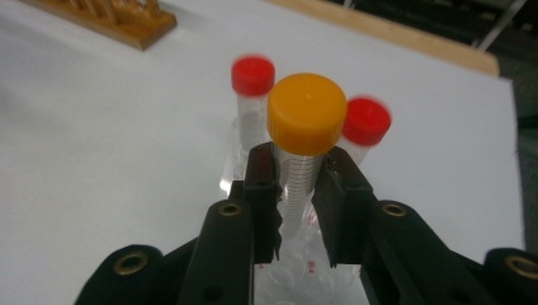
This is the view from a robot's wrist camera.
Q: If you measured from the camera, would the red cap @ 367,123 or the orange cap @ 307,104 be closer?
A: The orange cap
